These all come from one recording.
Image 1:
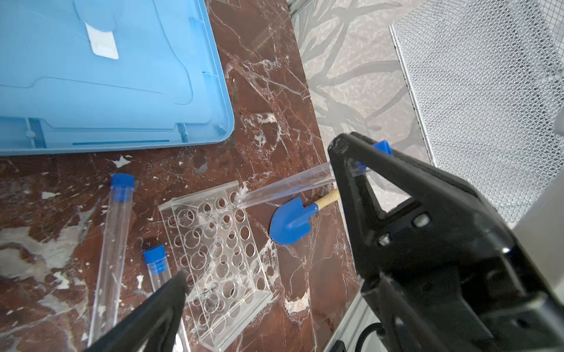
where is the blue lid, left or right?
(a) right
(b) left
b
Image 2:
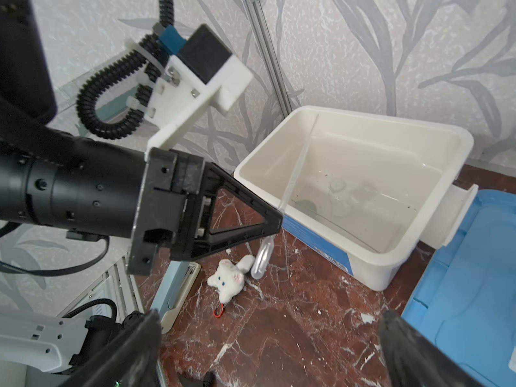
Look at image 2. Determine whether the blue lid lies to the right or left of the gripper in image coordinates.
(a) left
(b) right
b
